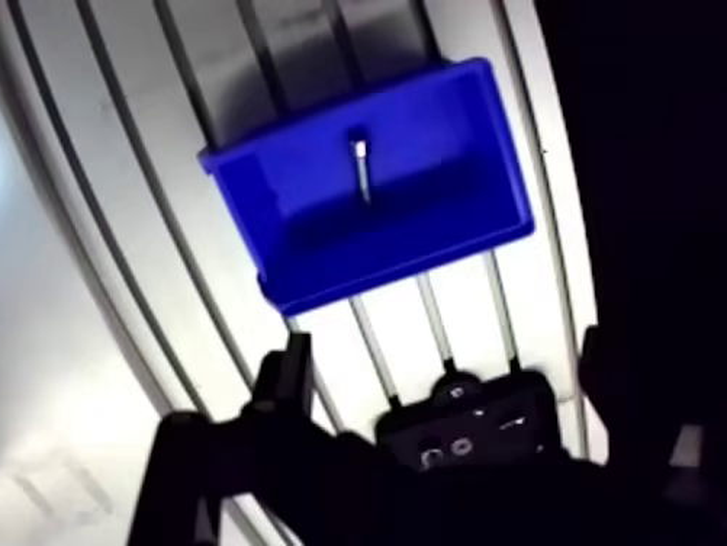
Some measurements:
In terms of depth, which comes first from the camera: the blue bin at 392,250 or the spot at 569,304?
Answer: the blue bin at 392,250
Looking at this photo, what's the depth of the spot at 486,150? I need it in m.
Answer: 0.325 meters
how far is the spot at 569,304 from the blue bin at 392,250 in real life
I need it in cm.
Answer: 16.9 centimeters
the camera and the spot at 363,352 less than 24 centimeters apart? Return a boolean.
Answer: false
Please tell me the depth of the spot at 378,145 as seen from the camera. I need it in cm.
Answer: 34.6 centimeters
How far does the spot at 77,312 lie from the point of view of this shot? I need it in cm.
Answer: 37.6 centimeters
